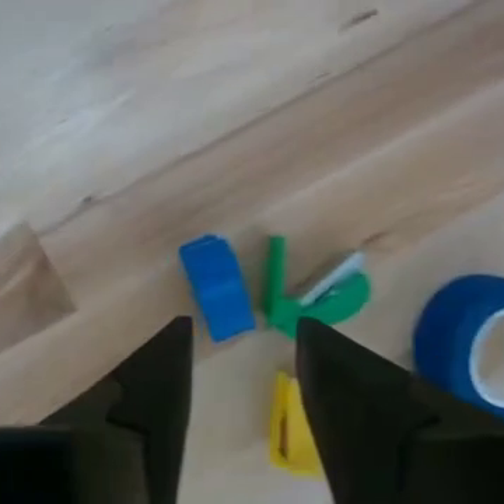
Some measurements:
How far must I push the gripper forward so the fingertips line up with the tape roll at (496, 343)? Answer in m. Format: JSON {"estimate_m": 0.087}
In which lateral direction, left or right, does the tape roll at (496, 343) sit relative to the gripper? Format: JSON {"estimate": "right"}
